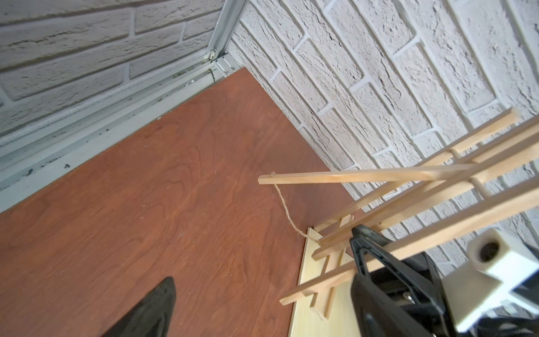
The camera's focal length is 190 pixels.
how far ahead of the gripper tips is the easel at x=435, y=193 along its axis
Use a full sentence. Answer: Depth-wise, along the approach, the easel at x=435, y=193 lies in front of the fingers by 12.5 centimeters.
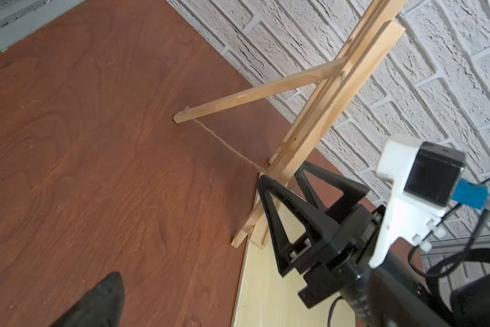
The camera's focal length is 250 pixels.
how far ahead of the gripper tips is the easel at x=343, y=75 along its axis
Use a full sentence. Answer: Depth-wise, along the approach, the easel at x=343, y=75 lies in front of the fingers by 18.6 centimeters.
